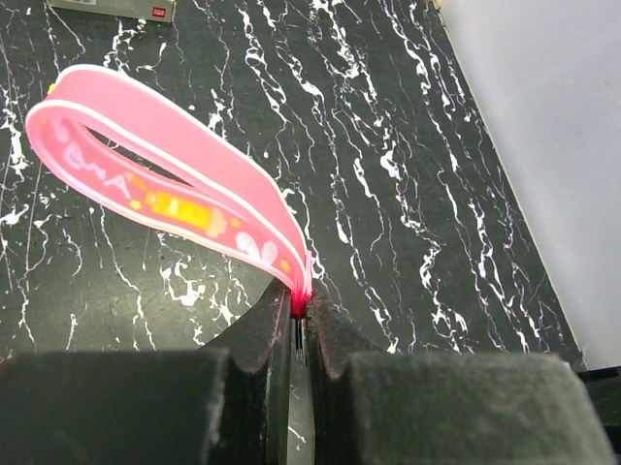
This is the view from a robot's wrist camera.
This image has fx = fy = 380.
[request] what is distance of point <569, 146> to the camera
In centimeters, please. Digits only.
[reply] 57.3
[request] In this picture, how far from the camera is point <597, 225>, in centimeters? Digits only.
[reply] 56.1
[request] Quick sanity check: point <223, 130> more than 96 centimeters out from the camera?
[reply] no
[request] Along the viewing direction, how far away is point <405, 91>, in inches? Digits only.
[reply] 22.0
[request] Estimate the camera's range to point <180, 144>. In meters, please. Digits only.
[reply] 0.087
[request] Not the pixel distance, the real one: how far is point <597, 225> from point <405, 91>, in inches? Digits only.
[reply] 13.8
